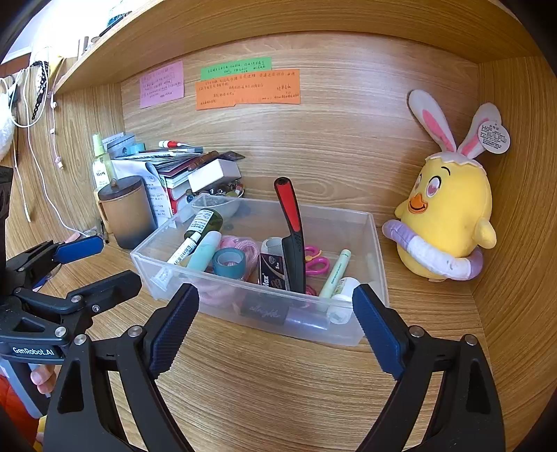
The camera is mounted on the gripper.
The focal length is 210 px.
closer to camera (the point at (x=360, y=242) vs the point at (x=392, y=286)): the point at (x=392, y=286)
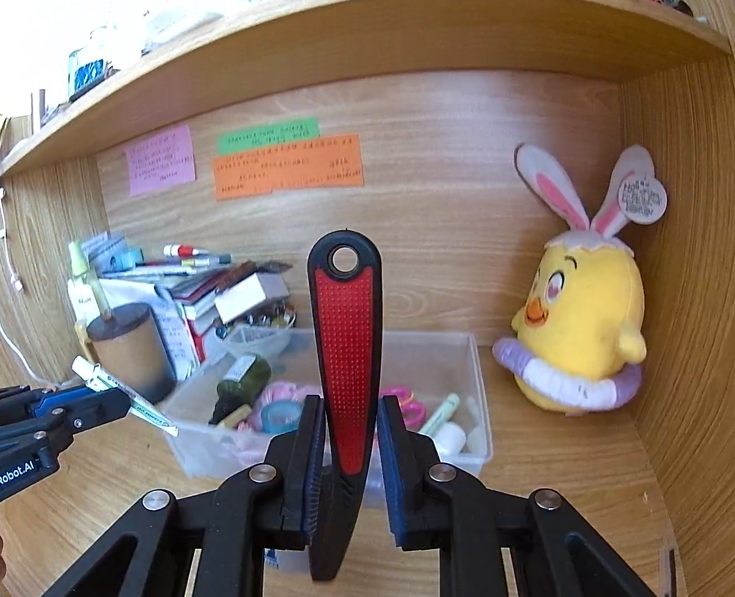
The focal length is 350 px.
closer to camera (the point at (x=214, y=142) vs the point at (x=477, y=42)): the point at (x=477, y=42)
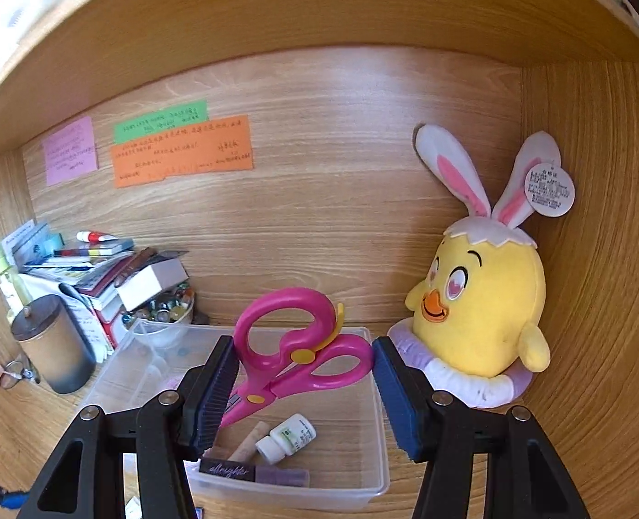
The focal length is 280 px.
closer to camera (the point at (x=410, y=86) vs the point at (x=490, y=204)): the point at (x=410, y=86)
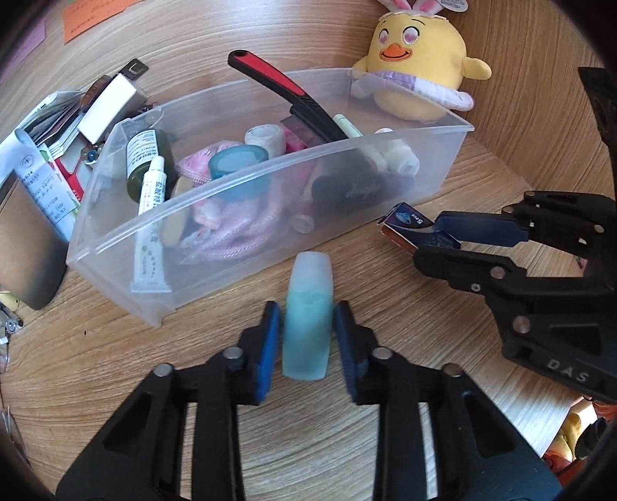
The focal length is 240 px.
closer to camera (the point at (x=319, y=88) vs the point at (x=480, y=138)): the point at (x=319, y=88)
